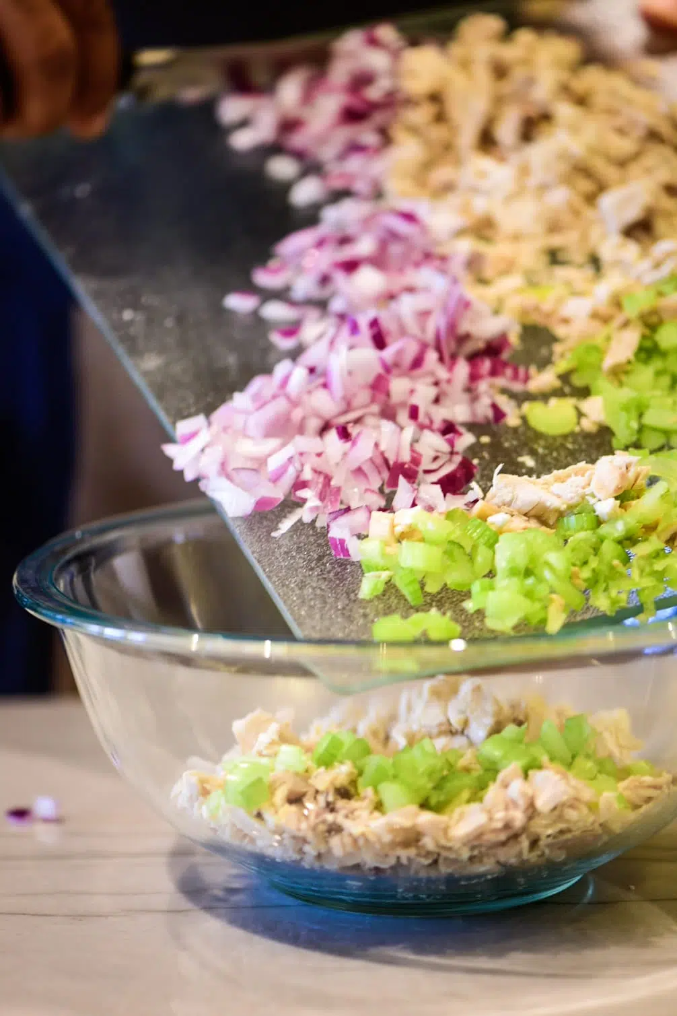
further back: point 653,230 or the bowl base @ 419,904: point 653,230
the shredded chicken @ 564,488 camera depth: 22.7in
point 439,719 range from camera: 22.4in
